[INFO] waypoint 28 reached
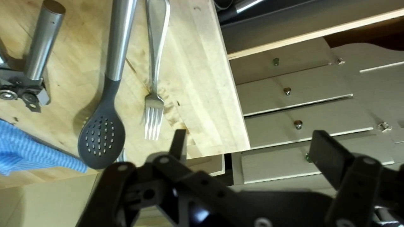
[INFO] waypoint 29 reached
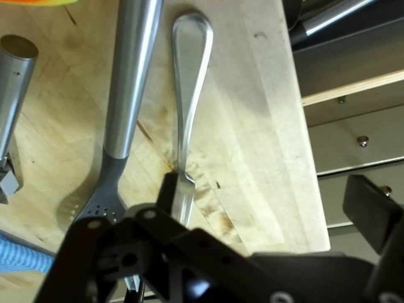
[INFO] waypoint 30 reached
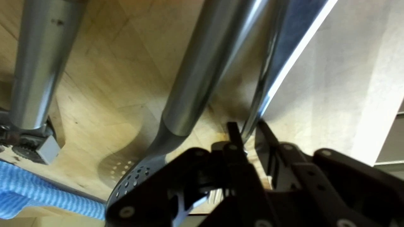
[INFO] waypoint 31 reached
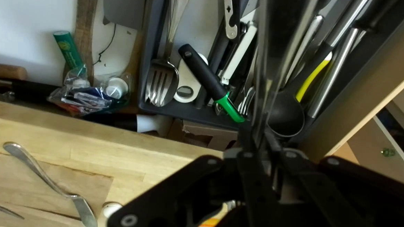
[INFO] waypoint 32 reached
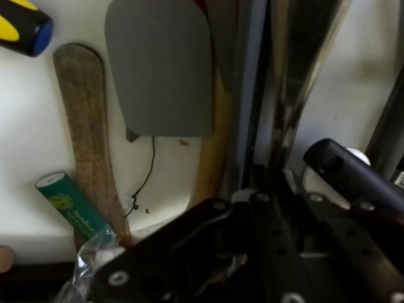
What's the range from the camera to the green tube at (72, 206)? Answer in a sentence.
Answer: The z-distance from the camera to the green tube at (72, 206) is 22.2cm.
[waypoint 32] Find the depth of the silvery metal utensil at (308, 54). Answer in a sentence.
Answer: The distance between the lens and the silvery metal utensil at (308, 54) is 10.7cm.
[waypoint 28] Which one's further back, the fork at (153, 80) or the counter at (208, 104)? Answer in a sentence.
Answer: Seen from the camera, of the fork at (153, 80) and the counter at (208, 104) the further one is the counter.
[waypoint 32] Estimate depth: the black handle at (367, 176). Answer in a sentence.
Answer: The picture puts the black handle at (367, 176) at a depth of 18.8cm.
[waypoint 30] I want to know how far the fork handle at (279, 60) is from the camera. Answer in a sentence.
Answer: From where the picture was taken, the fork handle at (279, 60) is about 12.3cm away.
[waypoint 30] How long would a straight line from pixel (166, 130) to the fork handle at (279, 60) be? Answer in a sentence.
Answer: Pixel (166, 130) and the fork handle at (279, 60) are 7.5cm apart.
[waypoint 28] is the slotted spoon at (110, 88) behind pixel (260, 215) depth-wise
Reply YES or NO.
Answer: YES
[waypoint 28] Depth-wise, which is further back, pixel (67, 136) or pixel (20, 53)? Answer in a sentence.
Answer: In terms of distance to the camera, between pixel (67, 136) and pixel (20, 53) the larger belongs to pixel (67, 136).
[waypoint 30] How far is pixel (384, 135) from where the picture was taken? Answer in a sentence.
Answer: Pixel (384, 135) has a depth from the camera of 16.8cm.
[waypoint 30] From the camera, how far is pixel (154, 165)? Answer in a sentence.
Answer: The z-distance from the camera to pixel (154, 165) is 21.1cm.
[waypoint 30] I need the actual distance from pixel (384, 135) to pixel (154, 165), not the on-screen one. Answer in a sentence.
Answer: Pixel (154, 165) lies at a distance from pixel (384, 135) of about 18.4cm.
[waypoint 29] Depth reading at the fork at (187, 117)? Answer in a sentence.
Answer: The fork at (187, 117) sits 22.3cm from the camera.
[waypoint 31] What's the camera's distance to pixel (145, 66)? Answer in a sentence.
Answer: Seen from the camera, pixel (145, 66) lies at a depth of 38.4cm.
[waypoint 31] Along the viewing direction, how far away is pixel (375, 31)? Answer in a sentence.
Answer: The z-distance from the camera to pixel (375, 31) is 37.0cm.
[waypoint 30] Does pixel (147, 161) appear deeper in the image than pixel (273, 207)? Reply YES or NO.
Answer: YES
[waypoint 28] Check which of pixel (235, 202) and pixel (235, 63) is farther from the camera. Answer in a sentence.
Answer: In terms of distance to the camera, between pixel (235, 202) and pixel (235, 63) the larger belongs to pixel (235, 63).
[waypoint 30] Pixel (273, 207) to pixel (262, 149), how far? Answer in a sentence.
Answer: As the crow flies, pixel (273, 207) to pixel (262, 149) is 7.0cm.
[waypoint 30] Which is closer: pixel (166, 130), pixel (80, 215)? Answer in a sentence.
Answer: Between pixel (166, 130) and pixel (80, 215), the lens is nearest to pixel (166, 130).
